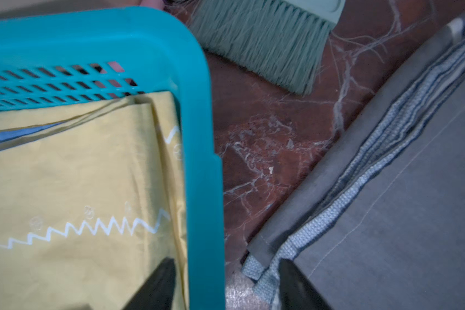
**Gripper vs the brush seen at <259, 42> in the camera picture: move up or move down to point straight at it? Answer in JSON.**
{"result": "up"}

**How far does the camera sit from the brush seen at <259, 42>, in centimetres? Answer in JSON.**
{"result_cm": 17.3}

**find the forward offset of the folded yellow pillowcase seen at <68, 176> from the fingertips along the gripper's axis
[centimetres] Answer in JSON.**
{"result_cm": 6.0}

**Would the tool's pointing direction hit within 5 cm of the folded yellow pillowcase seen at <68, 176>? Answer in JSON.**
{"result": false}

**Would the gripper have to move left or right to meet the brush seen at <259, 42>? Answer in JSON.**
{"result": "right"}

